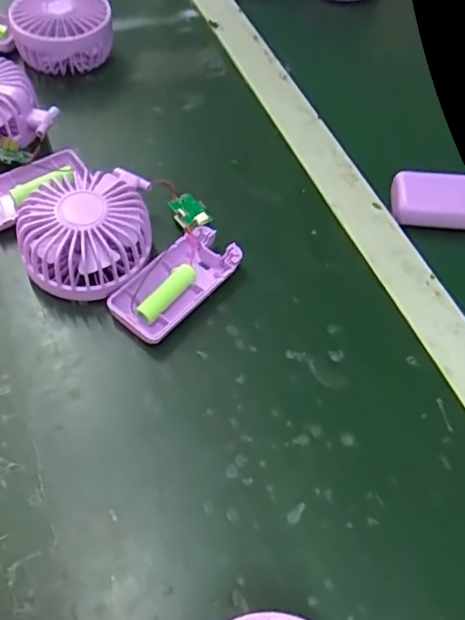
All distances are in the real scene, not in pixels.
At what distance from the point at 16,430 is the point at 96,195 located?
15.6 centimetres

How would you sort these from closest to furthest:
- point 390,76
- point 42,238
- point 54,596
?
point 54,596
point 42,238
point 390,76

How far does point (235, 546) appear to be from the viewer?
29.9 centimetres

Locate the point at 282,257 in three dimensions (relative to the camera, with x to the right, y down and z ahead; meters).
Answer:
(0.036, -0.038, 0.410)

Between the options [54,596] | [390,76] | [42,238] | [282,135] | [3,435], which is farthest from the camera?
[390,76]

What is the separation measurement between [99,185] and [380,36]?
50.0 cm

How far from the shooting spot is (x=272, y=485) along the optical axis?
0.319 m

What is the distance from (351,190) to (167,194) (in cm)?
15.0

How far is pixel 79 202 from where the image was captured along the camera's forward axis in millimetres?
361

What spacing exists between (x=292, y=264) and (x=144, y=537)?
0.209 meters

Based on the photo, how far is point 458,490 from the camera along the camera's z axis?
33.0 cm

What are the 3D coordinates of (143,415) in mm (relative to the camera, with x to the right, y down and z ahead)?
(-53, 62, 332)

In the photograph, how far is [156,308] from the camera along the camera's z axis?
364mm

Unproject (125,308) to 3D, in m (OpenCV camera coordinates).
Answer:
(-0.069, -0.001, 0.356)

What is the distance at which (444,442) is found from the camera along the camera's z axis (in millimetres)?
344

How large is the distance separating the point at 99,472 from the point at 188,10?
1.622 ft

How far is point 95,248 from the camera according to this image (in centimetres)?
35.4

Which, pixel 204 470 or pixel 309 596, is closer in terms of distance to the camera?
pixel 309 596

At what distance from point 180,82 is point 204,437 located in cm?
34.4

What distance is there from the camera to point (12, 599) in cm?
27.3

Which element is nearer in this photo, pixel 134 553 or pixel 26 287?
pixel 134 553

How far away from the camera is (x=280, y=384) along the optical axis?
13.84 inches

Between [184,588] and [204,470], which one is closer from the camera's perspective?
[184,588]
